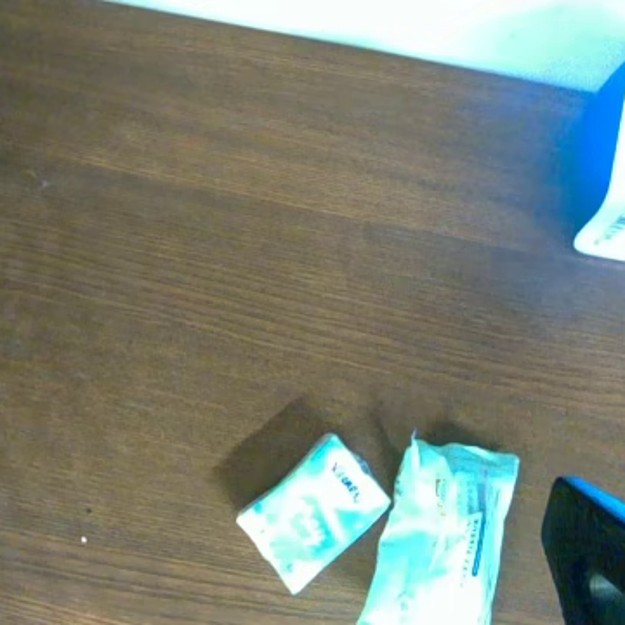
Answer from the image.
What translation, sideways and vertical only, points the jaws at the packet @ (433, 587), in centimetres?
right by 8.8 cm; down by 19.3 cm
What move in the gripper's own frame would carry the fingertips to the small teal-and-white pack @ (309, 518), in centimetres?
right by 2.2 cm; down by 17.0 cm; forward by 16.3 cm
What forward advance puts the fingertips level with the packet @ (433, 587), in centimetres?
13.5 cm
